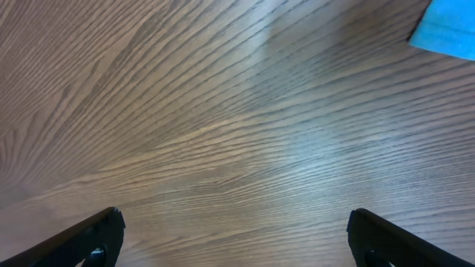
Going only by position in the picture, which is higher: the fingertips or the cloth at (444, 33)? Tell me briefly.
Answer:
The cloth at (444, 33) is higher in the picture.
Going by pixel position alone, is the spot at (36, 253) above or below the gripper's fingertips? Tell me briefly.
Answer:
In the photo, the spot at (36, 253) is below the gripper's fingertips.
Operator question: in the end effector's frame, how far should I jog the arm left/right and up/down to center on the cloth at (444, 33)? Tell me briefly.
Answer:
Shift 14.2 cm right and 6.5 cm up.
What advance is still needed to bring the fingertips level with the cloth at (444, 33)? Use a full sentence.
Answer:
The forward distance from the fingertips along the gripper's axis to the cloth at (444, 33) is 10.6 cm.
